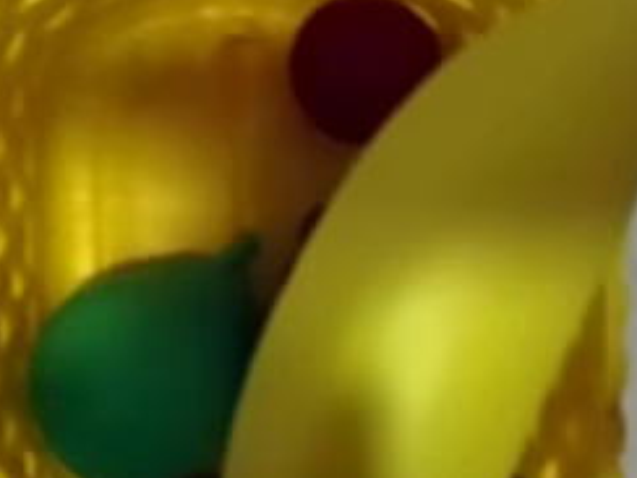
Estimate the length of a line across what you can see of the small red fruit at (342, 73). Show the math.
Actual span: about 4.6 cm
Edge pixels: (305, 114), (404, 6)
Span in pixels = sqrt((404 - 305)^2 + (114 - 6)^2) = 147 px
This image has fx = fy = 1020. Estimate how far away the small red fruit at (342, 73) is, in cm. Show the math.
Depth = focal length * actual span / span in pixels = 1020 * 4.6 / 147 = 31.9 cm
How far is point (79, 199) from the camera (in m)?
0.316
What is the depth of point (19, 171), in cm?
28.7
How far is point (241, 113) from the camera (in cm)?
32.4
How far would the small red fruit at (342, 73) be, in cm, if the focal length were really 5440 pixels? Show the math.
Depth = focal length * actual span / span in pixels = 5440 * 4.6 / 147 = 170.2 cm
